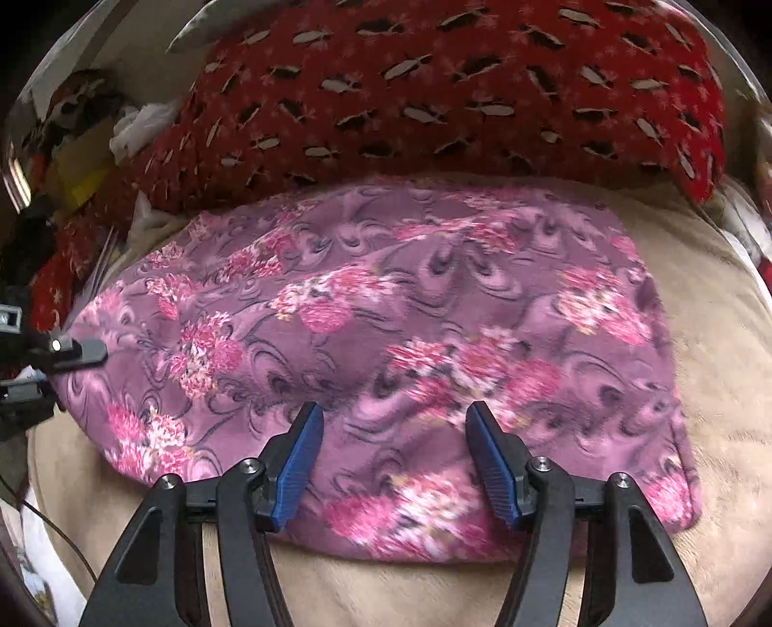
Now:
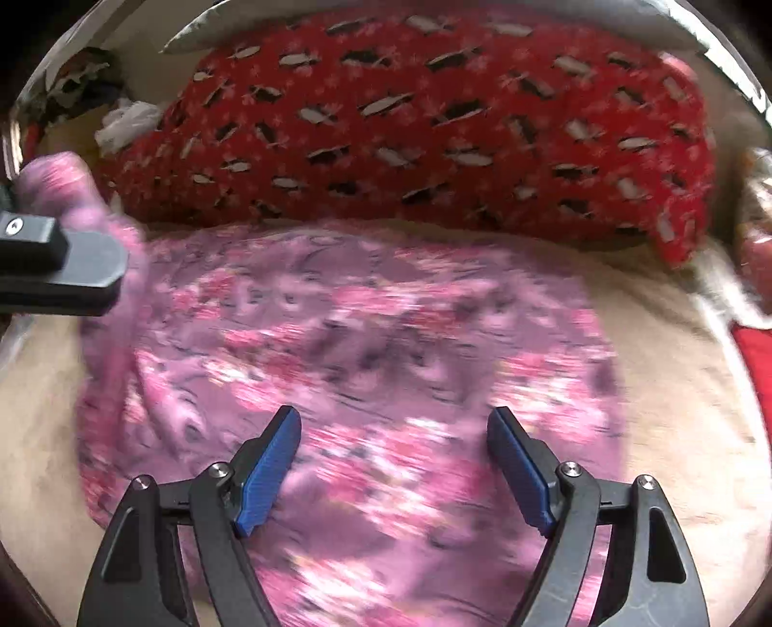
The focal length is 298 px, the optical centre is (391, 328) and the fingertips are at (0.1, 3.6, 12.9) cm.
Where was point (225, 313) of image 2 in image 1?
[287, 266]
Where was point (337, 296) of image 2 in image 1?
[397, 235]
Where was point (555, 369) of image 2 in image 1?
[603, 283]
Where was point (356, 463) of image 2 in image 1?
[436, 380]
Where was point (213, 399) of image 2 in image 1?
[290, 338]
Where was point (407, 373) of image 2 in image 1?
[473, 280]
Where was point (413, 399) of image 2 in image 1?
[482, 307]
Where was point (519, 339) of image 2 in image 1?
[569, 258]
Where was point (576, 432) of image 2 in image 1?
[628, 336]
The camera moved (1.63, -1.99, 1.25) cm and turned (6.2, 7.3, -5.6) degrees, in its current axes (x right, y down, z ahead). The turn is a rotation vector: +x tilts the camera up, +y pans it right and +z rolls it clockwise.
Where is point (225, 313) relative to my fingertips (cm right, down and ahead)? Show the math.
In image 1: (287, 266)
Lens distortion: too large to triangulate
Depth by eye ≈ 16.4 cm
Right of the camera ≈ -10.3 cm
Down from the camera ≈ -0.9 cm
From the fingertips = (right, down, depth) - fingertips = (-10.3, -0.9, 16.4) - (0.1, 3.6, 12.9) = (-10.4, -4.5, 3.5) cm
Between the fingers? no
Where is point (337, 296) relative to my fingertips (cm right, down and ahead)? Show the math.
In image 1: (397, 235)
Lens distortion: small
Corrected for the turn = (397, 235) rotated by (-6.2, -7.3, 5.6) degrees = (367, 268)
Disparity in x = 367 - 337 = 30 px
Pixels from centre = 367 - 391 = -24 px
Depth = (focal length * move right - pixels from centre * move ahead) / disparity = (298 * 1.63 - (-24) * 1.25) / 30 = (485.74 - (-30)) / 30 = 515.74 / 30 = 17.2 cm
Right of the camera = (x - centre x) * depth / focal length = (337 - 391) * 17.2 / 298 = -3.1 cm
Down from the camera = (y - centre y) * depth / focal length = (296 - 328) * 17.2 / 298 = -1.8 cm
From the fingertips = (right, down, depth) - fingertips = (-3.1, -1.8, 17.2) - (0.1, 3.6, 12.9) = (-3.2, -5.4, 4.3) cm
Between the fingers? no
